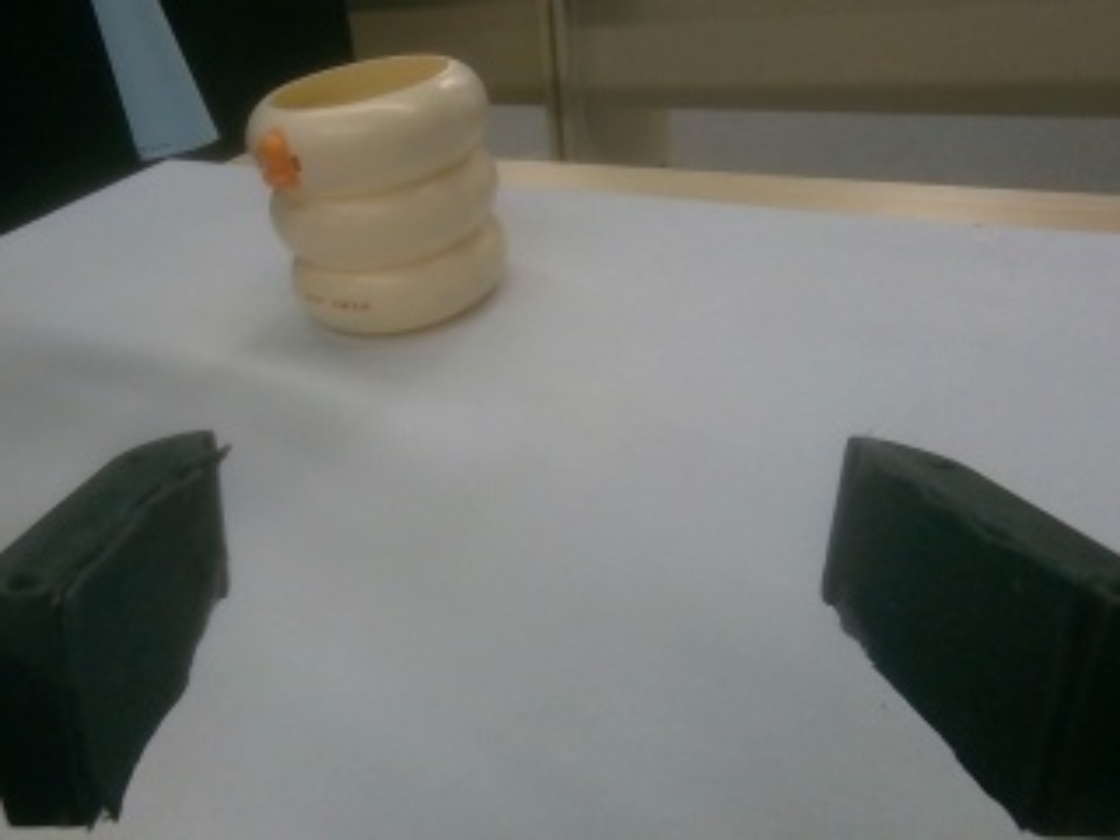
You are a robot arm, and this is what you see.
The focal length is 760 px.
Q1. Teleop here, how wide is the cup so I can set the jaws (inches)? Roughly is fine. Format: JSON
A1. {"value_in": 4}

Q2. how far away is the brush handle at (141, 82) from the cup at (390, 194)
[inches] Roughly is fine. Format: JSON
A2. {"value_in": 4}

Q3. what depth is the cup at
[inches] Roughly is fine. Format: JSON
A3. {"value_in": 12}

